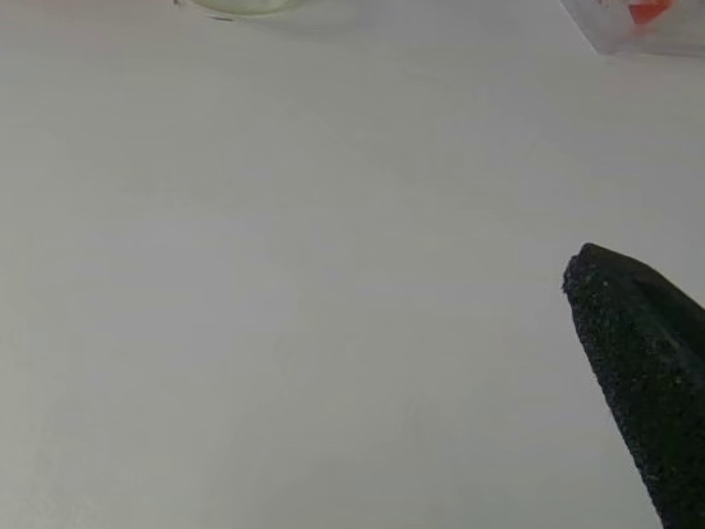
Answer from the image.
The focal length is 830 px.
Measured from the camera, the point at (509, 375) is 29.9 cm away.
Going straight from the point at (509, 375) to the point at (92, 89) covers 23.5 cm.
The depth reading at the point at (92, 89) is 38.9 cm.
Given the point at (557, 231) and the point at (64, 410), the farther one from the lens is the point at (557, 231).
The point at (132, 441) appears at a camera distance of 24.7 cm.
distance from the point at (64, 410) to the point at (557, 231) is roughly 21.7 cm
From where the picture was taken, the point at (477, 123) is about 42.2 cm away.
